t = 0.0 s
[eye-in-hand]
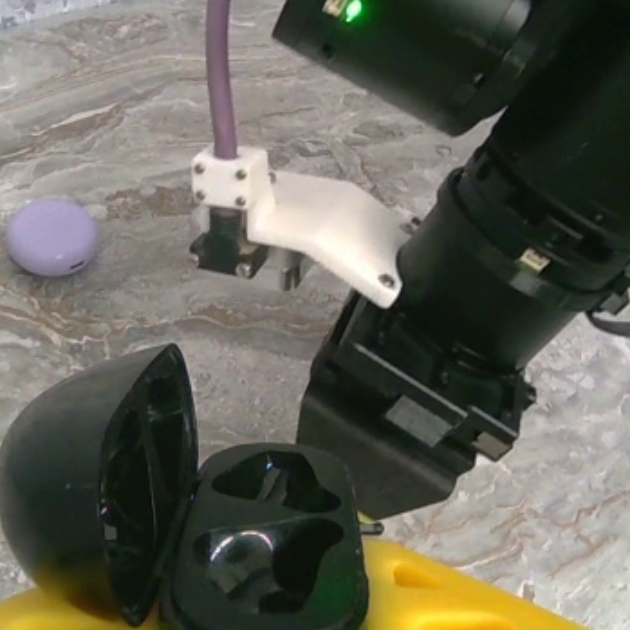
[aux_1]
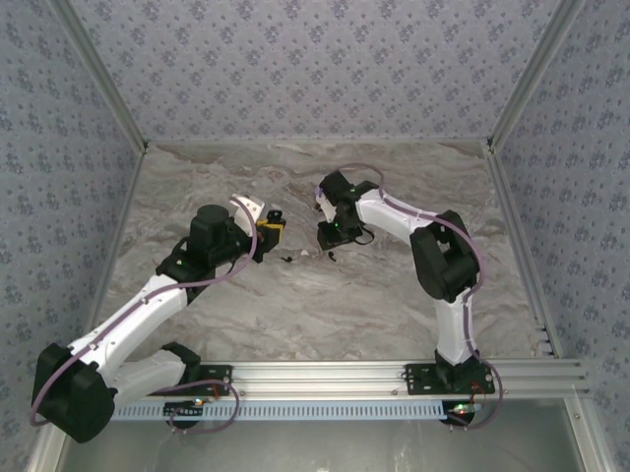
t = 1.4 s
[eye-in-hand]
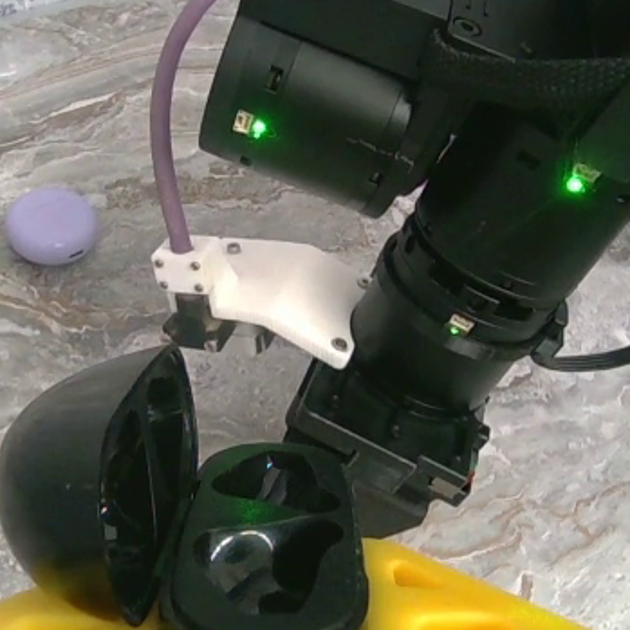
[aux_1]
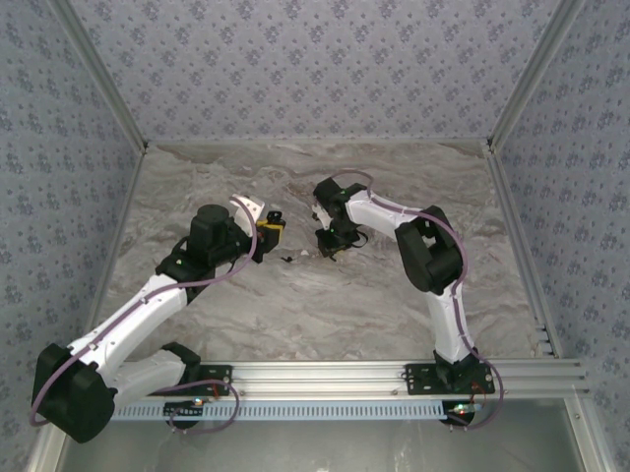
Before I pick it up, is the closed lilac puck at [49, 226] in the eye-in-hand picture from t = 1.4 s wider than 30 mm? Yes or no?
yes
